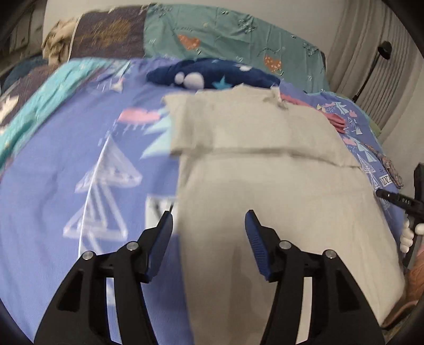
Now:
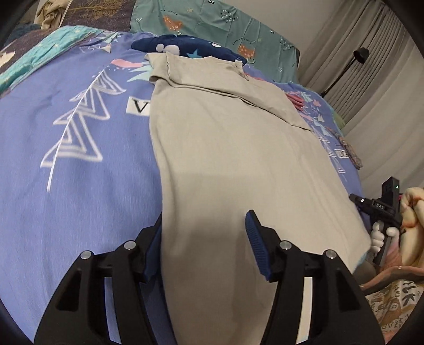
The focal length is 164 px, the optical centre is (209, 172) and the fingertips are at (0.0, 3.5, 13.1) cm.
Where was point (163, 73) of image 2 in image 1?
[188, 143]
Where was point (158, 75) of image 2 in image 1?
[181, 147]
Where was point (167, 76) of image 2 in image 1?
[193, 145]
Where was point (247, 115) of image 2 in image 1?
[296, 179]
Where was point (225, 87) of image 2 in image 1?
[270, 144]
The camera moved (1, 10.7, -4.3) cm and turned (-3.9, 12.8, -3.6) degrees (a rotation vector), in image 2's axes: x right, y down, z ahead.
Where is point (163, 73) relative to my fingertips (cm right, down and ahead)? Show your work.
In image 1: (188, 143)
Lens distortion: too large to triangulate
Depth ≈ 22.9 cm
Right of the camera ≈ -7.7 cm
Down from the camera ≈ -16.5 cm
From the fingertips = (right, down, depth) - fingertips = (-7.7, -16.5, 22.9) - (0.0, 3.5, 13.1) = (-7.7, -20.0, 9.8) cm
Between the fingers? no
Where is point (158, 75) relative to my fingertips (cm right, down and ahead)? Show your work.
In image 1: (181, 147)
Lens distortion: too large to triangulate
Depth ≈ 21.6 cm
Right of the camera ≈ -8.1 cm
Down from the camera ≈ -15.3 cm
From the fingertips = (right, down, depth) - fingertips = (-8.1, -15.3, 21.6) - (0.0, 3.5, 13.1) = (-8.1, -18.8, 8.5) cm
Between the fingers? no
